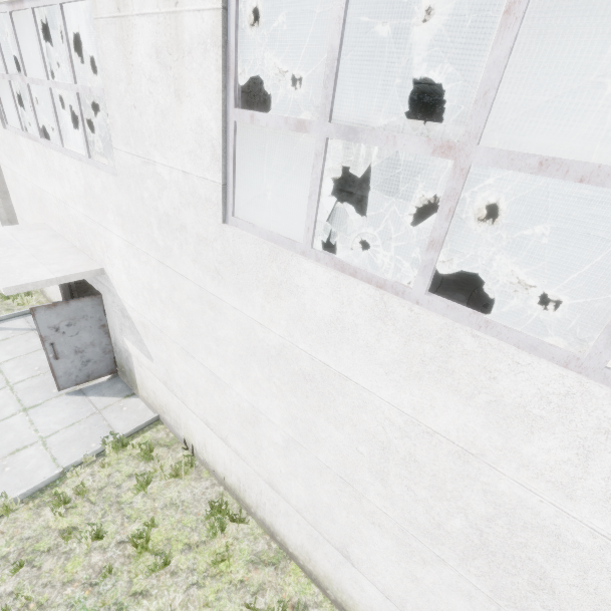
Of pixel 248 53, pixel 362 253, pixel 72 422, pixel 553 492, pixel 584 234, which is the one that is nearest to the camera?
pixel 553 492

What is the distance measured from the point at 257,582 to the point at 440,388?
4.54m

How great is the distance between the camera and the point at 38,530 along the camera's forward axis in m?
5.01

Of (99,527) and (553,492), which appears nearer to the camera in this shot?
(553,492)

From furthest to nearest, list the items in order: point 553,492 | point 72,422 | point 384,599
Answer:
point 72,422, point 384,599, point 553,492

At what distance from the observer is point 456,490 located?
104 inches

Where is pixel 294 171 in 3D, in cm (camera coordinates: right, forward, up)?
(-56, 1720, 714)

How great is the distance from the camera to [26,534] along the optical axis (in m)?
4.94

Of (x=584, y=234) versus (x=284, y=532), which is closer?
(x=284, y=532)

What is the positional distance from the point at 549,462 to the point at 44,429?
27.1ft

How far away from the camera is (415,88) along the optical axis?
15428 millimetres

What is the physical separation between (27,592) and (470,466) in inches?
225

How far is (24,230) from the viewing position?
7.36 metres

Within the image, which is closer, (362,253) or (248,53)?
(248,53)

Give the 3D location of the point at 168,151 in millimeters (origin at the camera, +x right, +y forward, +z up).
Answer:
(-1591, 3785, 1779)

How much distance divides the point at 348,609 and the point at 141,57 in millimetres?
7361

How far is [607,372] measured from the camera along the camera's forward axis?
1.81 m

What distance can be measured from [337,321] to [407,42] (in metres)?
11.5

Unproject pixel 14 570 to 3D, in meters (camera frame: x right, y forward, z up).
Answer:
(-4.04, 4.49, -3.69)

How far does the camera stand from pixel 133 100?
391 centimetres

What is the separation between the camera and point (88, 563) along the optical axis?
472 centimetres

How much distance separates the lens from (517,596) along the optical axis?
8.47 ft

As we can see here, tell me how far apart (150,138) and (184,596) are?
615cm
